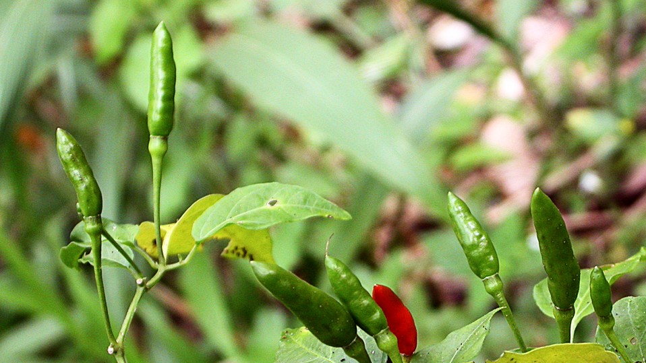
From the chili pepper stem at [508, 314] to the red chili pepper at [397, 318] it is 3 cm.
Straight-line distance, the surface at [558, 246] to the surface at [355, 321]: 4 cm.
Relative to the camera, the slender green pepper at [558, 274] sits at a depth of 22 cm.
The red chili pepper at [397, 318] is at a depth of 25 cm.
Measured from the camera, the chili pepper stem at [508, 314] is 23 cm away.
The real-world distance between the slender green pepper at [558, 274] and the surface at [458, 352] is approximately 3 cm.
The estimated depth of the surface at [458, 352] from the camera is 24 cm.
